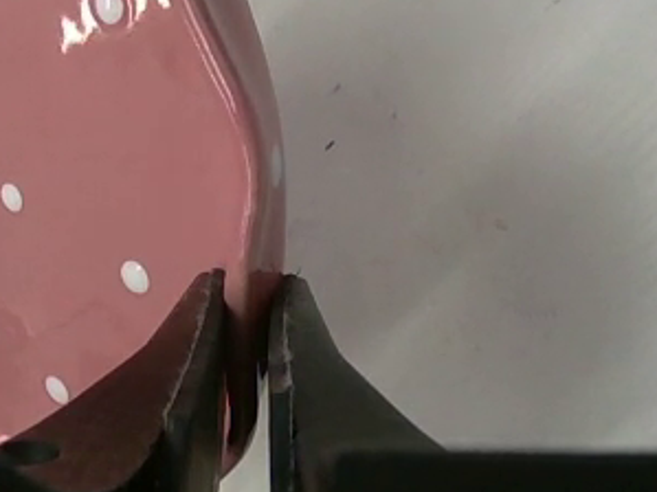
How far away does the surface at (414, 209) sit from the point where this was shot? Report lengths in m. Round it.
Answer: About 0.30 m from the camera.
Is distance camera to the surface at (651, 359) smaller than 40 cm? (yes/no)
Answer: yes
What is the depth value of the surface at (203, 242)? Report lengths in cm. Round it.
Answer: About 13 cm from the camera.
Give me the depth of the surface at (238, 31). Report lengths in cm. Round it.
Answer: I'd estimate 12 cm.
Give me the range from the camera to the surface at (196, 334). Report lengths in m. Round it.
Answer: 0.11 m.
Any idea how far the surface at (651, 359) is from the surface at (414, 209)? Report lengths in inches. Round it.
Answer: 4 in or so.
